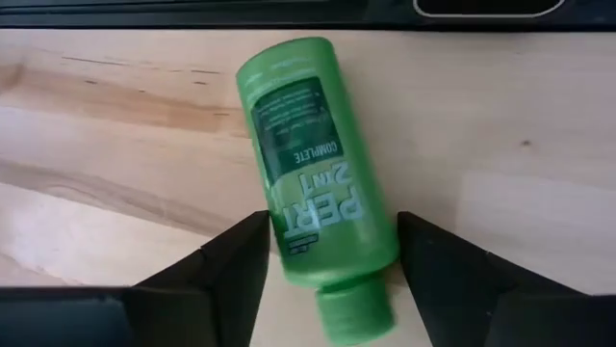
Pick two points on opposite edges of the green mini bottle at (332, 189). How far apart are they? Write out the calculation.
Real span: about 3.3 cm
Edge pixels: (269, 206), (375, 179)
Apparent span = sqrt((375 - 269)^2 + (206 - 179)^2) = 109 px
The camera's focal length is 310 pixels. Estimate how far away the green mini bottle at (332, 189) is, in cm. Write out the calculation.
Depth = focal length * real span / apparent span = 310 * 3.3 / 109 = 9.4 cm
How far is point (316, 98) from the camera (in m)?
0.093
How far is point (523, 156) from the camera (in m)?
0.094
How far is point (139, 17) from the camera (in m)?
0.155
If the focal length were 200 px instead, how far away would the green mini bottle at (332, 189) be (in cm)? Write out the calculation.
Depth = focal length * real span / apparent span = 200 * 3.3 / 109 = 6.1 cm
